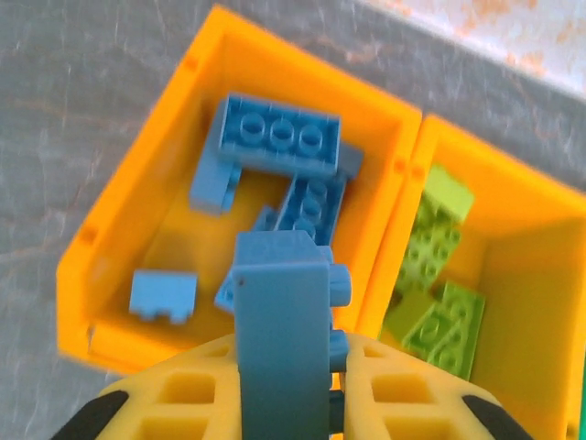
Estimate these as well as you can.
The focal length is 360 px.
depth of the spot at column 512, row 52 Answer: Around 32.3 centimetres
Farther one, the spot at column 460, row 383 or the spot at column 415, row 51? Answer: The spot at column 415, row 51
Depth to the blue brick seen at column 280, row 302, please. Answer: Around 6.7 centimetres
